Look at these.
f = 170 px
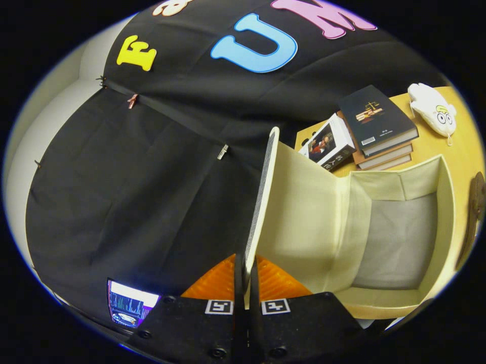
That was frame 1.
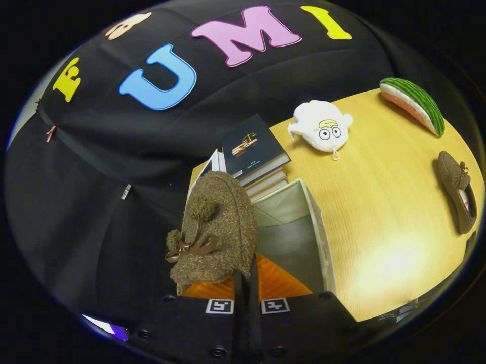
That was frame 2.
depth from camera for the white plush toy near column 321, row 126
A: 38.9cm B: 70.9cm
A
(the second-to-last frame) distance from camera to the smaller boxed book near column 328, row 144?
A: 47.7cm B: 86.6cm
A
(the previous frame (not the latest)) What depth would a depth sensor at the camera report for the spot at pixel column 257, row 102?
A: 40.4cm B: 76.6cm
B
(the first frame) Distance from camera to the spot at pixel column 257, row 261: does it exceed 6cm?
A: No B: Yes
B
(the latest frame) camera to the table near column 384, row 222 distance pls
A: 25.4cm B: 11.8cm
A
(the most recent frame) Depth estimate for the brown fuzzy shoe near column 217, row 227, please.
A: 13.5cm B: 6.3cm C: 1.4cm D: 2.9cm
A
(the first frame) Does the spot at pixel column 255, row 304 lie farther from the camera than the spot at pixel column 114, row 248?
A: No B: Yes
A
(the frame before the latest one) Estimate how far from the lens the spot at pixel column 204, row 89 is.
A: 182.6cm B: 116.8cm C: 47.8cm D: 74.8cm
D
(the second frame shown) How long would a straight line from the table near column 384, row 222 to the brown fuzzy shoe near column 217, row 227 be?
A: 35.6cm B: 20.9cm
A
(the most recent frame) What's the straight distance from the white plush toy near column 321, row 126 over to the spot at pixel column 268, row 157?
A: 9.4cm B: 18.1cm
B
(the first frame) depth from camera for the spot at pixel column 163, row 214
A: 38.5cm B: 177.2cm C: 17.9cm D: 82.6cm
D
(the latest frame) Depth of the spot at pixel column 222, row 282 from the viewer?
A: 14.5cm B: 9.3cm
B
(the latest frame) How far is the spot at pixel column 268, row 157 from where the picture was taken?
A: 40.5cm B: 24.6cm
A
